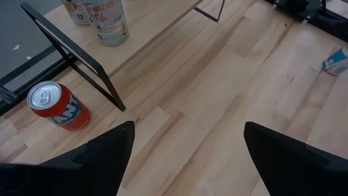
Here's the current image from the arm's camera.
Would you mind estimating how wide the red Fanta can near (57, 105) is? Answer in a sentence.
The red Fanta can near (57, 105) is roughly 2.7 in across.

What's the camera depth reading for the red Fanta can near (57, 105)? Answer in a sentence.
From the viewpoint of this photo, the red Fanta can near (57, 105) is 11.5 in away.

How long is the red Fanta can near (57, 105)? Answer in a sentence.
The actual length of the red Fanta can near (57, 105) is close to 5.0 in.

